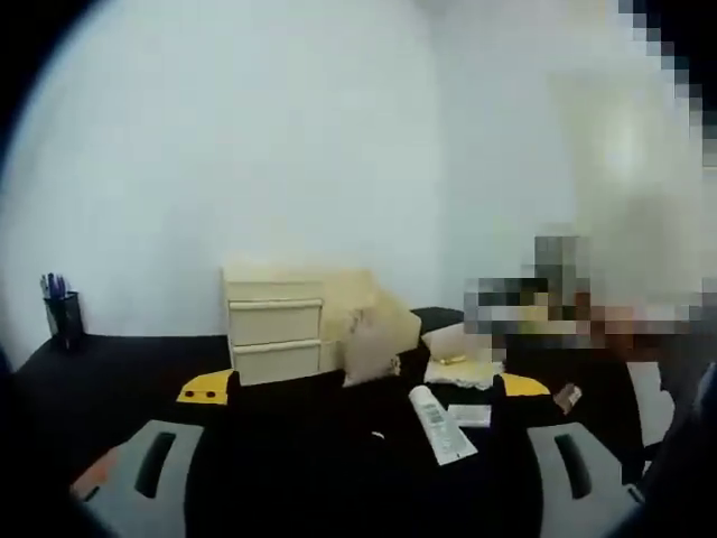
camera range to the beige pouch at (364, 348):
32 cm
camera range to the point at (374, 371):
32 cm
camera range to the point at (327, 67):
49 cm
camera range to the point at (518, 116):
54 cm
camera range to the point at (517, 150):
58 cm
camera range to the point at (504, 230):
65 cm
